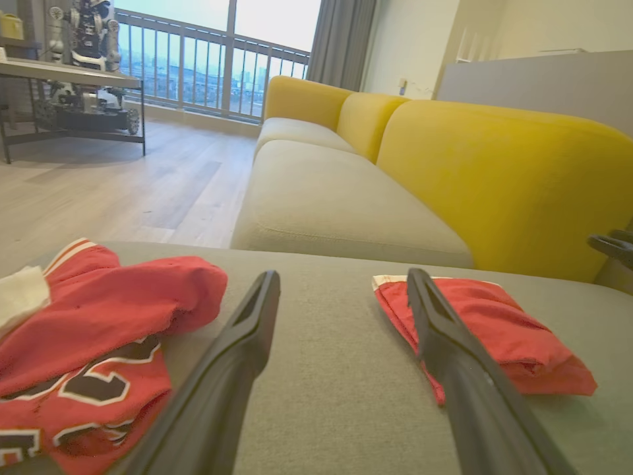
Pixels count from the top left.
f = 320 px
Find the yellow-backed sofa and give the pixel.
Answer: x=512, y=171
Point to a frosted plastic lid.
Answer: no frosted plastic lid in view
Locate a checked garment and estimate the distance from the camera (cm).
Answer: not found
